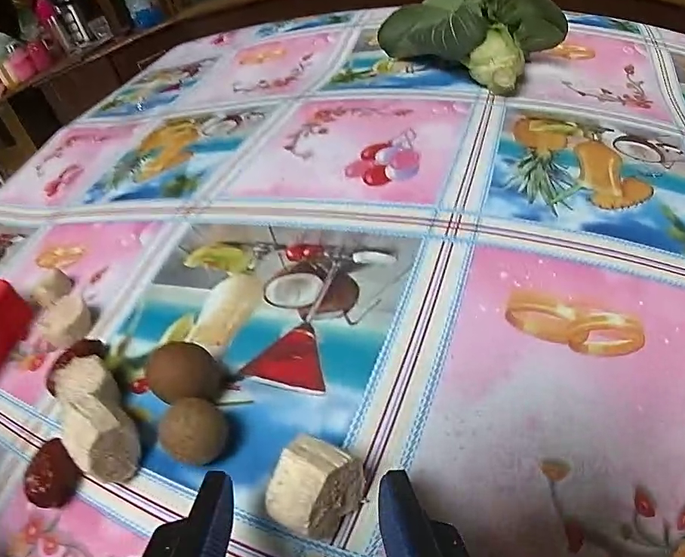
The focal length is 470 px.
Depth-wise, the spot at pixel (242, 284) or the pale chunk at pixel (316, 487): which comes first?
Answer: pale chunk at pixel (316, 487)
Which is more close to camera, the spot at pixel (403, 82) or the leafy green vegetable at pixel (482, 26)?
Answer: leafy green vegetable at pixel (482, 26)
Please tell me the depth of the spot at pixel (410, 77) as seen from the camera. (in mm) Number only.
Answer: 337
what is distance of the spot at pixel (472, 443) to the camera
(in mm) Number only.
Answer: 128
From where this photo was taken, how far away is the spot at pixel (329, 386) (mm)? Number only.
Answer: 153
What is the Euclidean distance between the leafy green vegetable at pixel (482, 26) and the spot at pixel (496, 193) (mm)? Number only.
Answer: 153
